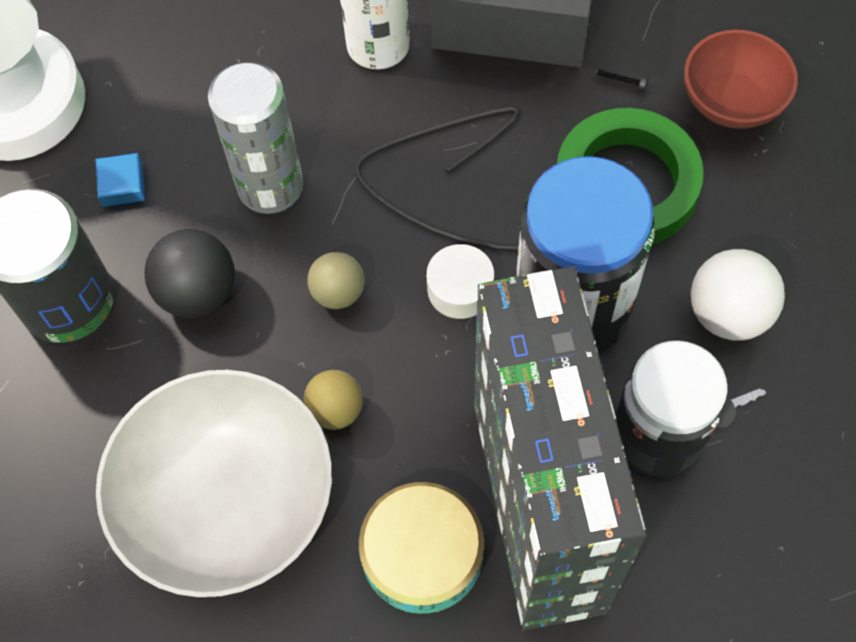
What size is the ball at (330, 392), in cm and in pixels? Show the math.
Real size: about 4.2 cm
Opposite edges: (317, 374), (351, 422)
Size in the image = sqrt((351 - 317)^2 + (422 - 374)^2) = 59 px
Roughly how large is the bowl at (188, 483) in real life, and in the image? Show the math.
Real size: about 16.0 cm
Opposite edges: (97, 483), (330, 483)
Size in the image = 330 - 97 = 233 px
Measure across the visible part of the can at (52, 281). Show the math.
Real size: about 12.4 cm
Opposite edges: (4, 196), (84, 336)
Size in the image = sqrt((84 - 4)^2 + (336 - 196)^2) = 161 px
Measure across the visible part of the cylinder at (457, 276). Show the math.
Real size: about 5.5 cm
Opposite edges: (441, 312), (472, 247)
Size in the image = sqrt((472 - 441)^2 + (312 - 247)^2) = 72 px
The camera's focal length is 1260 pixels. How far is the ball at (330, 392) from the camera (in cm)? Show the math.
Distance from the camera = focal length * real size / size in the image = 1260 * 4.2 / 59 = 89.7 cm
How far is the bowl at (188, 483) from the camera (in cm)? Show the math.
Distance from the camera = focal length * real size / size in the image = 1260 * 16.0 / 233 = 86.5 cm
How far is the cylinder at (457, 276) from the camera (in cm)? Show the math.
Distance from the camera = focal length * real size / size in the image = 1260 * 5.5 / 72 = 96.2 cm
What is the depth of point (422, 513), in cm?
85.7
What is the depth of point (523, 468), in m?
0.689
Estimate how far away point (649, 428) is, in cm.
82.6
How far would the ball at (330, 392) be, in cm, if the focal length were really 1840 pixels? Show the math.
Distance from the camera = focal length * real size / size in the image = 1840 * 4.2 / 59 = 131.0 cm
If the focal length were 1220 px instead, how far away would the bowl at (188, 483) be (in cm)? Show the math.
Distance from the camera = focal length * real size / size in the image = 1220 * 16.0 / 233 = 83.8 cm
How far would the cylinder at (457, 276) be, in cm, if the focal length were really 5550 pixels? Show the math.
Distance from the camera = focal length * real size / size in the image = 5550 * 5.5 / 72 = 424.0 cm
